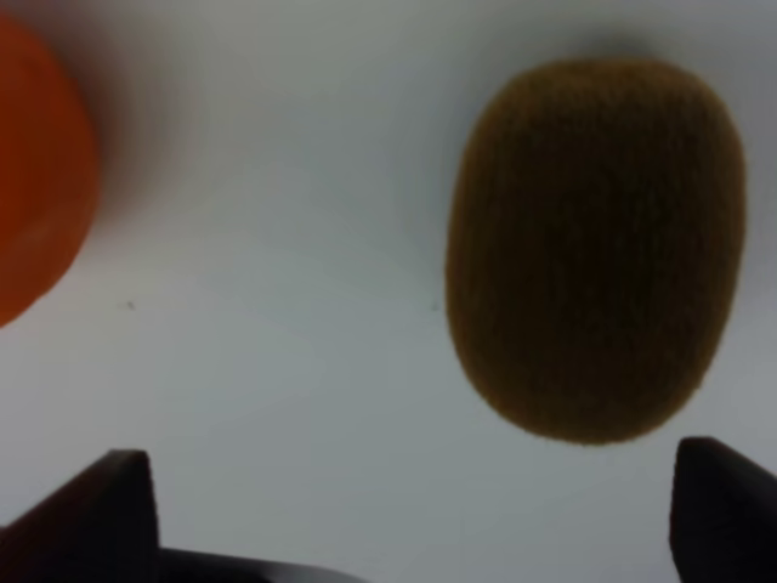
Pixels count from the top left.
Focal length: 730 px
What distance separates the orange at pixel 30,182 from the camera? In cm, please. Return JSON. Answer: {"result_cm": 13.7}
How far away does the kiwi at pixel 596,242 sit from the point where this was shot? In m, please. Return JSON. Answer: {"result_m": 0.132}
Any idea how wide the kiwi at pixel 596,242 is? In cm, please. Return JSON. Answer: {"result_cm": 5.6}
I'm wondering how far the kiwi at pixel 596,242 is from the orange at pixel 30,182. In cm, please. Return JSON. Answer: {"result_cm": 10.4}
